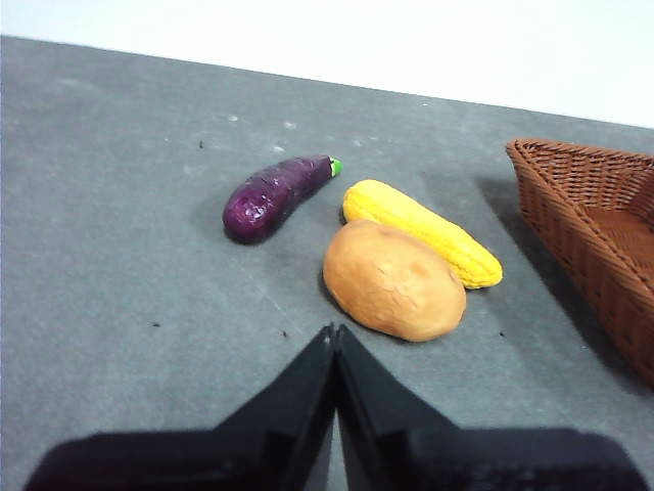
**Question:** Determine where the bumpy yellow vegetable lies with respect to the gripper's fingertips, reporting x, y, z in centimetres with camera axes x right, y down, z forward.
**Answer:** (2.8, -6.2, 22.4)

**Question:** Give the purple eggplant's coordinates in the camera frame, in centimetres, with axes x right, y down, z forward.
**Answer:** (-5.3, -2.9, 32.9)

